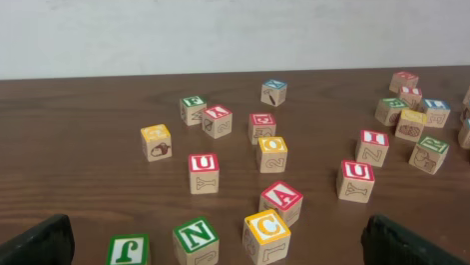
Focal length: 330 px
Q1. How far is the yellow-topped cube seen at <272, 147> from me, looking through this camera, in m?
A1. 0.365 m

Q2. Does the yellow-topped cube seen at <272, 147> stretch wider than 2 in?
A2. No

